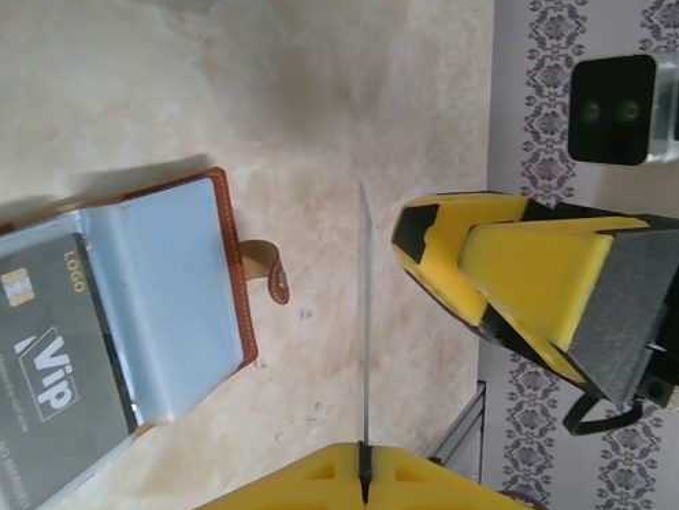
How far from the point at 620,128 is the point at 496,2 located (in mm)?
594

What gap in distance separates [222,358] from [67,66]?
0.140 meters

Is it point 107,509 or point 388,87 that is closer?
point 107,509

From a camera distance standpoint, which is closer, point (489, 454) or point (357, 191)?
point (357, 191)

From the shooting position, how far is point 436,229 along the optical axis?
20.3 centimetres

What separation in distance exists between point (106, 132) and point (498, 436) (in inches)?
28.80

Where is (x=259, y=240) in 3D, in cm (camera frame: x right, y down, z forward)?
(-4.1, -0.7, 28.3)

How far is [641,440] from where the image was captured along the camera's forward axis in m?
0.684

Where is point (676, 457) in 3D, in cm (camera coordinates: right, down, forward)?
(43.6, 26.1, 66.2)

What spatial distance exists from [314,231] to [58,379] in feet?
0.628

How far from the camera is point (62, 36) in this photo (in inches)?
7.83

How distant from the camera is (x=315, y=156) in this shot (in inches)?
13.73

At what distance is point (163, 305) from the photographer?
23.0 cm

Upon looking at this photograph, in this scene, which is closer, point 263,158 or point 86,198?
point 86,198

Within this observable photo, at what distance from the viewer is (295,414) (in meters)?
0.347

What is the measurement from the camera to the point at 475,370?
2.412 ft

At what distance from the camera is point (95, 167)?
0.699 feet

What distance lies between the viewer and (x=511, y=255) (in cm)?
15.5

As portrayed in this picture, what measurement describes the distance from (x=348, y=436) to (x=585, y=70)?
30.7cm

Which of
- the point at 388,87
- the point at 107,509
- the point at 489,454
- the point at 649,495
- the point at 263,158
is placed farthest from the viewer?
the point at 489,454

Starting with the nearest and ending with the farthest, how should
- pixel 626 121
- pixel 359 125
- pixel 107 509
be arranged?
pixel 626 121, pixel 107 509, pixel 359 125

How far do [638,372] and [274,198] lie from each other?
0.209m

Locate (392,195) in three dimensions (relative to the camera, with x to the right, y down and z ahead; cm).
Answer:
(4.4, -5.0, 45.4)
